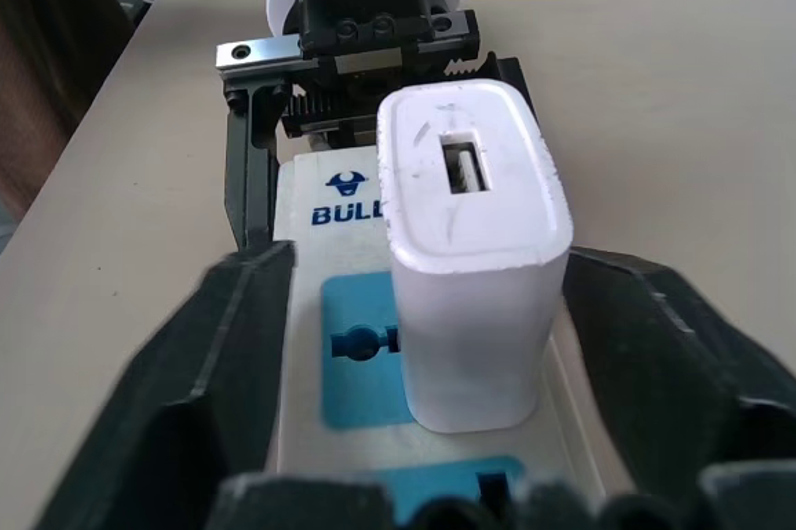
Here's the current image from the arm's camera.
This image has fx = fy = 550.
Please, the length of the white charger? about 63 millimetres
Does the white charger stretch wider than 50 millimetres? no
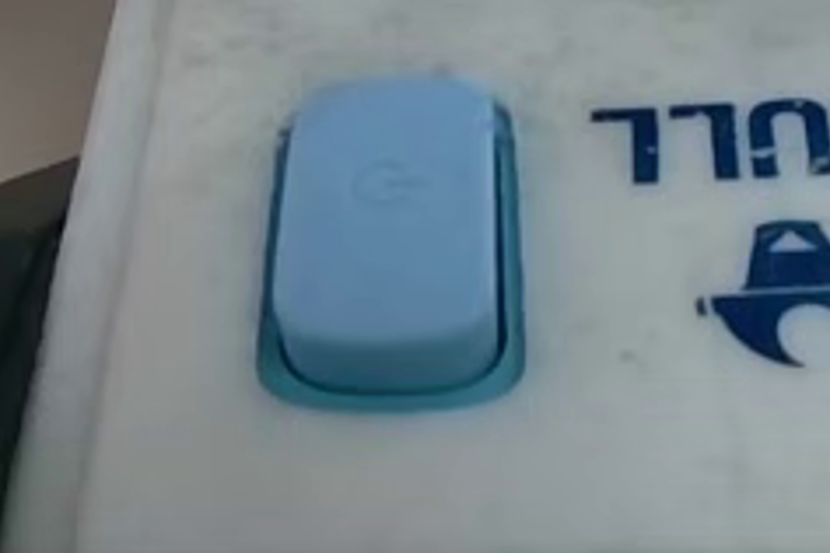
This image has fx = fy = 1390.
Does the blue switch stretch wider than 30 millimetres? no
